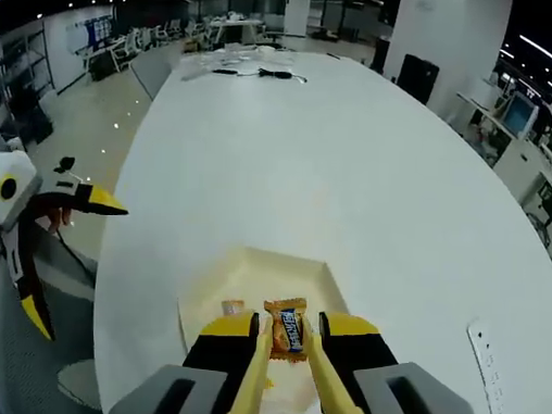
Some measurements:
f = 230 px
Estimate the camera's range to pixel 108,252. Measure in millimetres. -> 307 millimetres
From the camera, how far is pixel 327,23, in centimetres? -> 444.1 centimetres
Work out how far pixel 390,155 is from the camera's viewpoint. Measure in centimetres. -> 53.0 centimetres
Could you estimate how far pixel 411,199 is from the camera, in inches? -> 16.9 inches
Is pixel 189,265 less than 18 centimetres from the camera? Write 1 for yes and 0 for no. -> 0
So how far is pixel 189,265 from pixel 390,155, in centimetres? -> 52.2 centimetres
